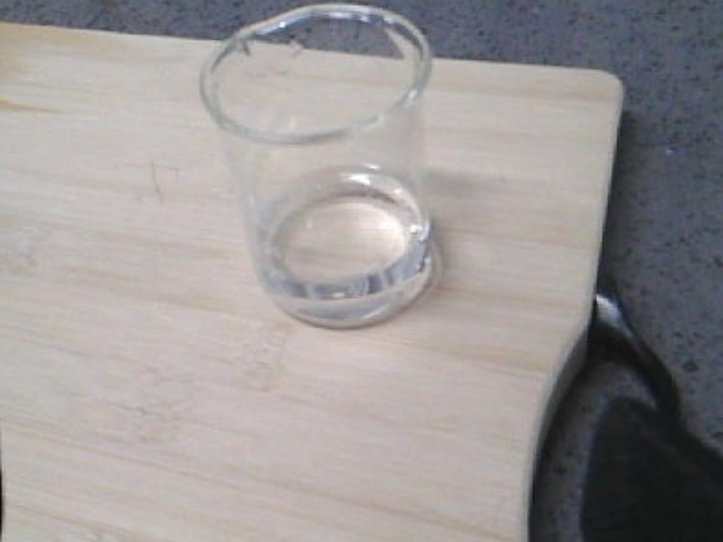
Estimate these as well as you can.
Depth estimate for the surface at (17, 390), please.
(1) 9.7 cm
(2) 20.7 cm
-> (2) 20.7 cm
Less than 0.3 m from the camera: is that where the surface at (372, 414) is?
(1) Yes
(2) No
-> (1) Yes
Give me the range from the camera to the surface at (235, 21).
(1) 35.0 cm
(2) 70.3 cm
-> (1) 35.0 cm
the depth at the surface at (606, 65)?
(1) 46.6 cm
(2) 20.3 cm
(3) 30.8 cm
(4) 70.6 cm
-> (3) 30.8 cm
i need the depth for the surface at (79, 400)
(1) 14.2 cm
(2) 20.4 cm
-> (2) 20.4 cm
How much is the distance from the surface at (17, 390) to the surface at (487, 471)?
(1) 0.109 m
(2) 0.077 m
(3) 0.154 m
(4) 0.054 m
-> (1) 0.109 m
